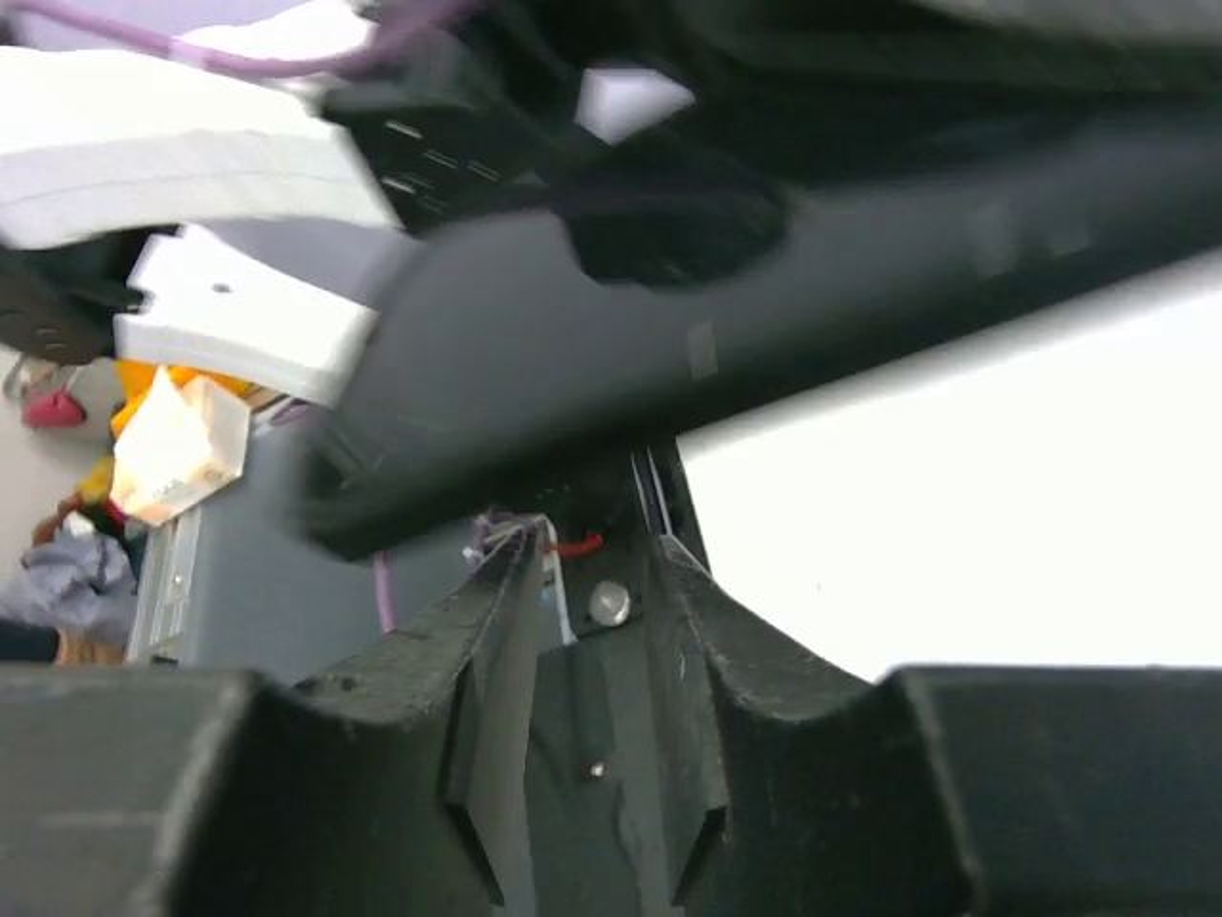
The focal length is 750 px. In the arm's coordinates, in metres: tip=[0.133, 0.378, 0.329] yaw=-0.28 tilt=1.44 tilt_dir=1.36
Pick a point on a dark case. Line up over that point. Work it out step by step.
Dark case: at (766, 289)
Spot straight below the gripper: (592, 550)
Gap right in the picture ≈ 0.052 m
Gap up in the picture ≈ 0.003 m
Picture right, in the arm's axes = (cos(yaw), sin(yaw)) = (cos(-0.28), sin(-0.28)) = (0.961, -0.276)
Picture up, in the arm's axes = (-sin(yaw), cos(yaw)) = (0.276, 0.961)
Move = gap right · picture right + gap up · picture up = 0.052 · (0.961, -0.276) + 0.003 · (0.276, 0.961) = (0.051, -0.011) m
New position = tip + move = (0.133, 0.378) + (0.051, -0.011) = (0.184, 0.367) m
Distance to move = √(0.051² + (-0.011)²) = 0.052 m
Already lined up (within 0.02 m)? 0.052 ≥ 0.02, so no
